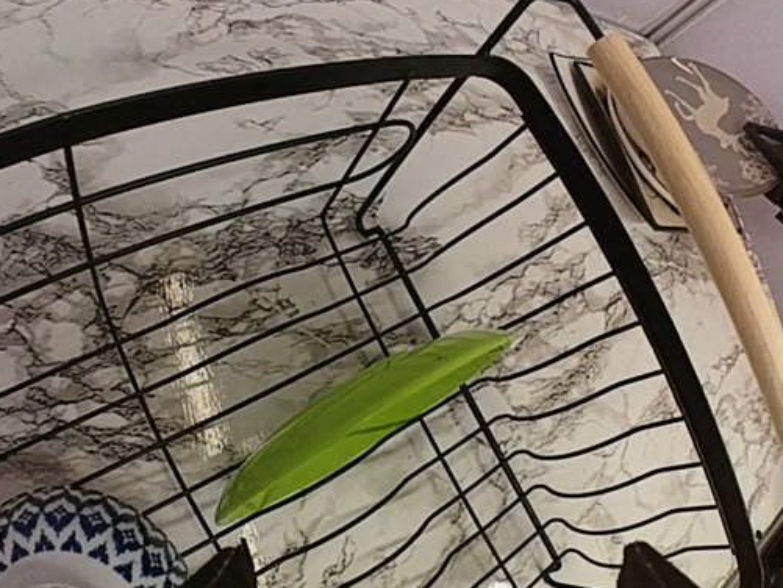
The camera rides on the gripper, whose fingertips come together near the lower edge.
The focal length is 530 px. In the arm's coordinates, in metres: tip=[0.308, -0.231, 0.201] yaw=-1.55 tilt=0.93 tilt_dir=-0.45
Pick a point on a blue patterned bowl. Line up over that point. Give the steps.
Blue patterned bowl: pixel (67, 565)
Where the gripper would land: (247, 524)
Error right in the image: about -0.084 m
Error up in the image: about -0.019 m
Image right, in the arm's axes = (cos(yaw), sin(yaw)) = (cos(-1.55), sin(-1.55)) = (0.021, -1.000)
Image up, in the arm's axes = (-sin(yaw), cos(yaw)) = (1.000, 0.021)
Move = error right * image right + error up * image up = -0.084 * (0.021, -1.000) + (-0.019) * (1.000, 0.021) = (-0.021, 0.084) m
Goal = tip + move = (0.308, -0.231) + (-0.021, 0.084) = (0.287, -0.147) m
Distance to move = sqrt((-0.021)^2 + 0.084^2) = 0.087 m
Lined up before moving (within 0.02 m)? 0.087 >= 0.02, so no
